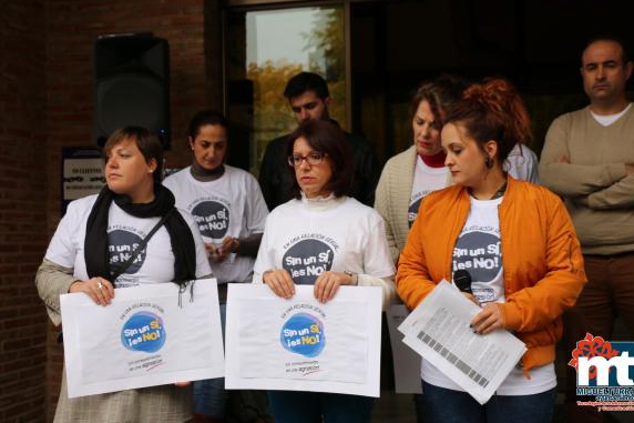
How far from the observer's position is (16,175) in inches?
210

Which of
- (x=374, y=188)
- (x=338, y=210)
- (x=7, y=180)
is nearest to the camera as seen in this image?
(x=338, y=210)

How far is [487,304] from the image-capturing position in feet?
7.91

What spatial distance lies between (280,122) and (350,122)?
1.88 feet

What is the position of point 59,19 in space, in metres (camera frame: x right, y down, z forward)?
(-2.05, -1.53, 5.60)

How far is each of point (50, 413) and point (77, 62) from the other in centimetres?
278

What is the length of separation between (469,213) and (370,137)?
12.1 ft

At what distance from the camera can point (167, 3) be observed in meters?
5.40

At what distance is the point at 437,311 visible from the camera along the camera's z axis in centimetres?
245

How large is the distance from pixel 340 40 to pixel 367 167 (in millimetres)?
2126

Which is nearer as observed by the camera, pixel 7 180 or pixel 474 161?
pixel 474 161

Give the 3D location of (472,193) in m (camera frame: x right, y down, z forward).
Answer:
(0.59, -0.07, 2.64)

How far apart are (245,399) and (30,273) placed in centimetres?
194

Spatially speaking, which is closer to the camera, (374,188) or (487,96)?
(487,96)

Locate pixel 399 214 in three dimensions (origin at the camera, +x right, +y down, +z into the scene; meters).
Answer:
(0.39, 0.02, 3.30)

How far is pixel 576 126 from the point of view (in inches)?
145

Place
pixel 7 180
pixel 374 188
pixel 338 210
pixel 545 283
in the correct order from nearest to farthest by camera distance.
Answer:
pixel 545 283, pixel 338 210, pixel 374 188, pixel 7 180

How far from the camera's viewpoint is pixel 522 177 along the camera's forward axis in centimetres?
325

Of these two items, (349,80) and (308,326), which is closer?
(308,326)

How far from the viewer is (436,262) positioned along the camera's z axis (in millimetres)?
2571

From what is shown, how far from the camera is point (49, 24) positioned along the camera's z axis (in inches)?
221

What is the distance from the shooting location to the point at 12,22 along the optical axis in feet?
17.3

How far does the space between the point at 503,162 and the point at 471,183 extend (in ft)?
0.58
